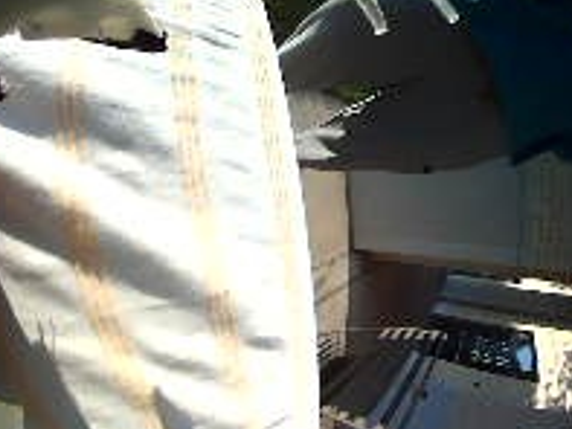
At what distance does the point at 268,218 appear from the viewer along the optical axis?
0.513 feet

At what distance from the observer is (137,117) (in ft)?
0.319

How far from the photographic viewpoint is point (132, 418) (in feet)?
0.235

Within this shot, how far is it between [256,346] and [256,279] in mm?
51

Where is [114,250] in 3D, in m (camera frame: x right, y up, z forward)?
(-0.083, -0.016, 0.086)

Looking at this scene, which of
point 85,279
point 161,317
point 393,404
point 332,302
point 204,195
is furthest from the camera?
point 332,302

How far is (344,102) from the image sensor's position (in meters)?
1.755

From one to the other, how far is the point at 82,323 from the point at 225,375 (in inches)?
3.86

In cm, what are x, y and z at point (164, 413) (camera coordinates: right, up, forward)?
(-7.3, -12.3, 8.6)

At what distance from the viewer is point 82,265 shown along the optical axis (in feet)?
0.242

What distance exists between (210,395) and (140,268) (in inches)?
3.97

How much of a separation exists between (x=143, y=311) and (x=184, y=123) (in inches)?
4.31

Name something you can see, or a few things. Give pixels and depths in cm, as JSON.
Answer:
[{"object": "white tablecloth", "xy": [152, 282], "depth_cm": 9.7}]

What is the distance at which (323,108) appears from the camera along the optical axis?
153.7 centimetres

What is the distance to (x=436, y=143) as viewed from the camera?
14.19 inches

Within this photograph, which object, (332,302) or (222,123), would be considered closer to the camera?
(222,123)

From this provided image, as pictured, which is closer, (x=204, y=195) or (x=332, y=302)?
(x=204, y=195)

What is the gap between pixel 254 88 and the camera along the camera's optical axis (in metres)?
0.155
